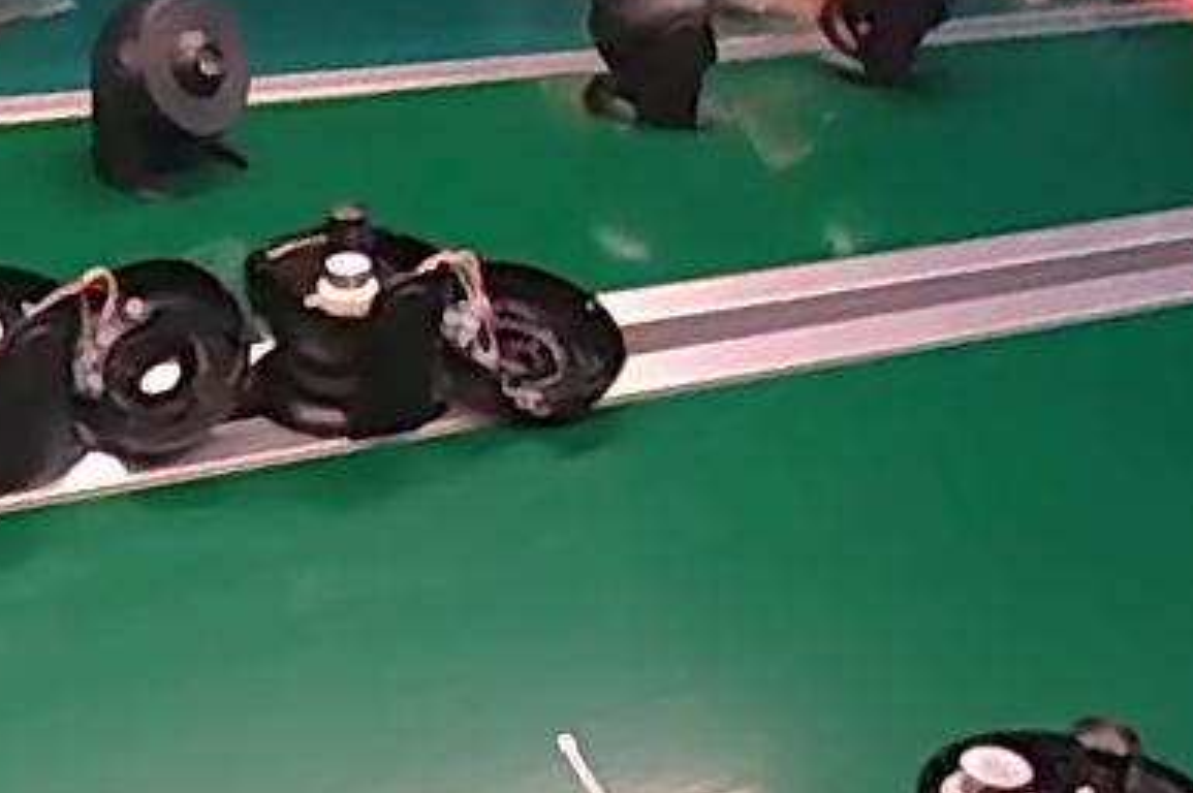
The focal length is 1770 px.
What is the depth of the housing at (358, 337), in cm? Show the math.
Opposite edges: (346, 206), (346, 438)
Actual size ≈ 13.8 cm
Size in pixels = 438 − 206 = 232 px
Distance from the camera = focal length × actual size ÷ size in pixels = 1770 × 13.8 ÷ 232 = 105.3 cm
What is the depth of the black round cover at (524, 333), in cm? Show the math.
Opposite edges: (444, 347), (627, 347)
Actual size ≈ 11.3 cm
Size in pixels = 627 − 444 = 183 px
Distance from the camera = focal length × actual size ÷ size in pixels = 1770 × 11.3 ÷ 183 = 109.3 cm
